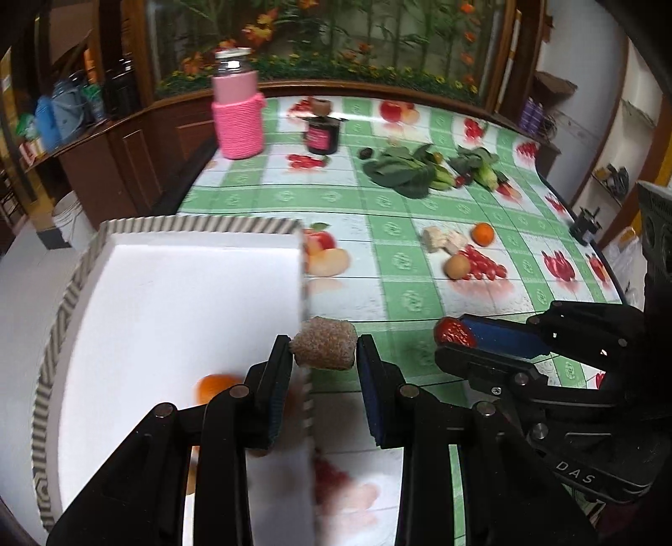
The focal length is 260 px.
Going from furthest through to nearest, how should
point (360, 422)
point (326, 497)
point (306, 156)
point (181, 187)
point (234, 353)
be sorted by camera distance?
point (306, 156), point (181, 187), point (234, 353), point (360, 422), point (326, 497)

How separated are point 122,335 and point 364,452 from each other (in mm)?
219

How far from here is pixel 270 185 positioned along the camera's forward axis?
0.334 metres

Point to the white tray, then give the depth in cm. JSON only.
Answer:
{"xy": [168, 303], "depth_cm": 20.1}

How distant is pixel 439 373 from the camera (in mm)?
188

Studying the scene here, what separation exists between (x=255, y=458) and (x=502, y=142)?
75.8 centimetres

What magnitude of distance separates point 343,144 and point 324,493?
1.624 ft

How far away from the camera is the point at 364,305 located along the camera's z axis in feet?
0.743

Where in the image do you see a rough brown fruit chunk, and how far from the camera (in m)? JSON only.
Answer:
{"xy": [324, 349], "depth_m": 0.109}

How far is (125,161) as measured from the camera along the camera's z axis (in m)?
0.928

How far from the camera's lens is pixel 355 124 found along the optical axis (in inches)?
18.63

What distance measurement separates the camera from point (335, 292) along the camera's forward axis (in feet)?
0.766

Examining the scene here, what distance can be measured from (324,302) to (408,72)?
1.335 metres

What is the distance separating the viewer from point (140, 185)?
1080mm

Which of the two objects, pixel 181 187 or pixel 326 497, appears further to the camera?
pixel 181 187

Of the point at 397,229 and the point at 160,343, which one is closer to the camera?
the point at 160,343

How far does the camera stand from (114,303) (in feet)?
0.618

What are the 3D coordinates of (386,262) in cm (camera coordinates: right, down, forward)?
(6.4, -1.3, 25.8)

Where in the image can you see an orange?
(216, 387)

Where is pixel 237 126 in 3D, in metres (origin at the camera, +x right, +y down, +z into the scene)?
(-0.131, -0.227, 0.332)
